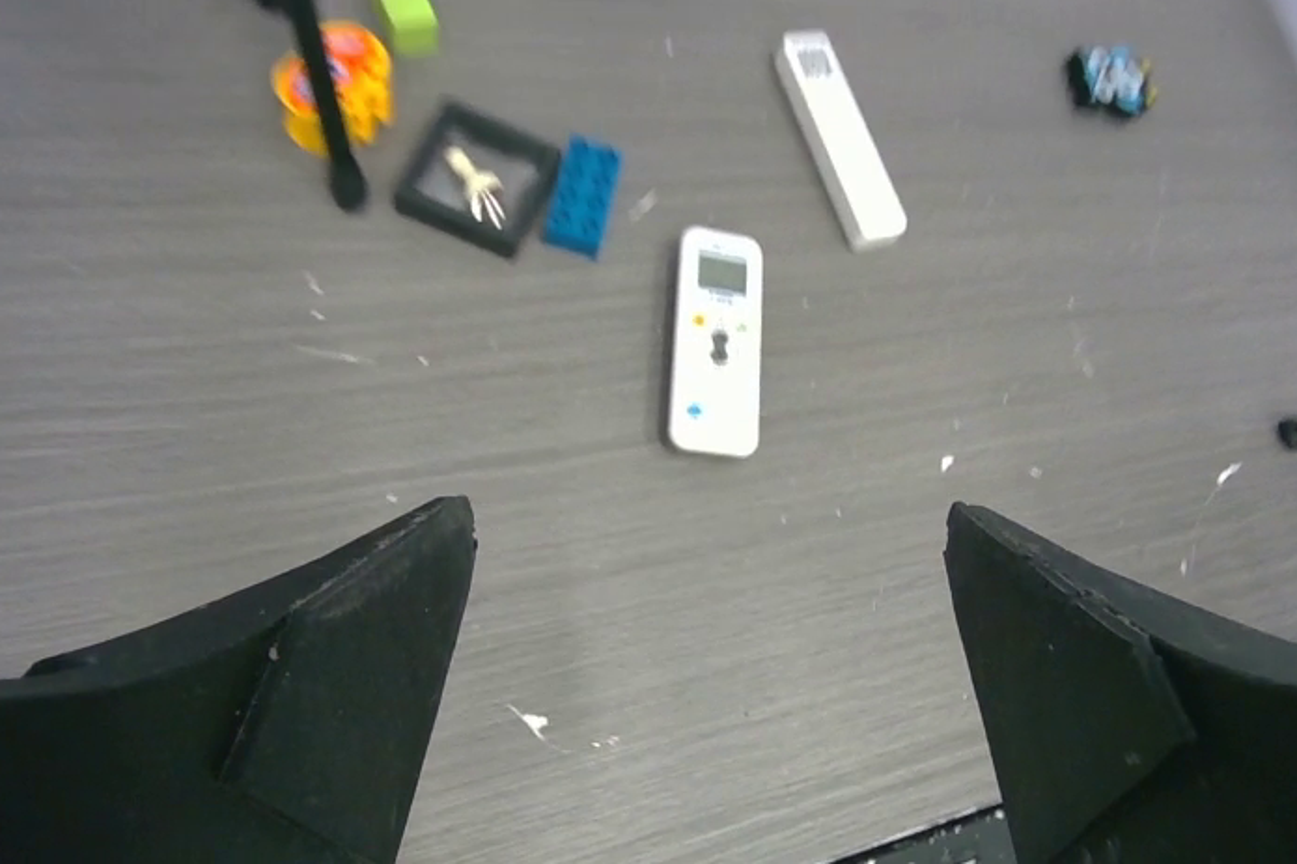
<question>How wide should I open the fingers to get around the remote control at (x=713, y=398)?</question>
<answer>I'd estimate 50 millimetres.</answer>
